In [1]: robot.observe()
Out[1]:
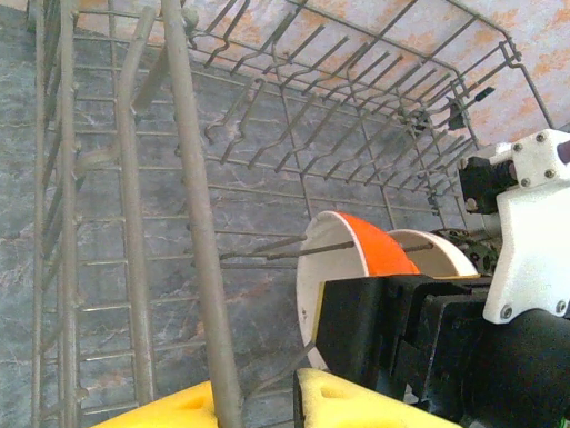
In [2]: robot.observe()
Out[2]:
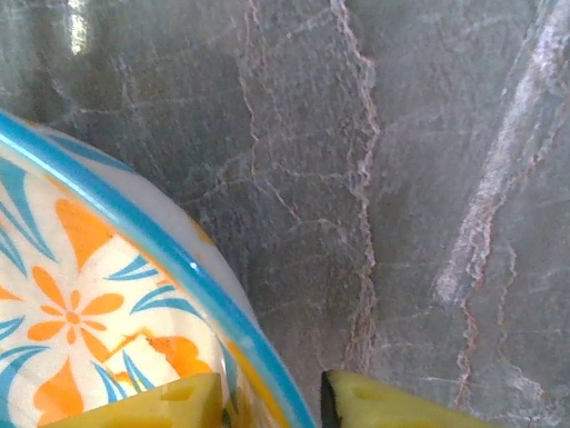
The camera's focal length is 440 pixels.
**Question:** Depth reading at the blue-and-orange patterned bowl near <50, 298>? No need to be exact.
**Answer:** 10 cm, roughly.

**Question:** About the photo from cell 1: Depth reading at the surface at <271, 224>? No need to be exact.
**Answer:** I'd estimate 41 cm.

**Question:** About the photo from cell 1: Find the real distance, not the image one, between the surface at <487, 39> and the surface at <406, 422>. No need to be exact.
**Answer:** That's roughly 58 cm.

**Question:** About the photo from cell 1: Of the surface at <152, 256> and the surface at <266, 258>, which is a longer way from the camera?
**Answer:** The surface at <266, 258> is the farther one.

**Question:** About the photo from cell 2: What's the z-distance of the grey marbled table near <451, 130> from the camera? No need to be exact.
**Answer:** 9 cm or so.

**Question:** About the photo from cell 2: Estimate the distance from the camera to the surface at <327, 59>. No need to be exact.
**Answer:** 8 cm, roughly.

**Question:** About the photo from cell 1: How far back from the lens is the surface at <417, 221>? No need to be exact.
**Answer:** About 55 cm.

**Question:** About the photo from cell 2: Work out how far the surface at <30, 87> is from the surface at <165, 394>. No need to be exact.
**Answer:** Roughly 7 cm.

